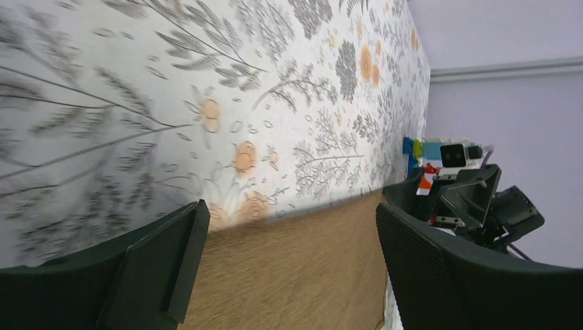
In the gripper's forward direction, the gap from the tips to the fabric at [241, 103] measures 6.0 centimeters.
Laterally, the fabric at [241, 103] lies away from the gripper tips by 2.8 centimeters left.
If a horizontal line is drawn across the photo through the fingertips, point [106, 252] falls below it.
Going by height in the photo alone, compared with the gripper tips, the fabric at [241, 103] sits higher.
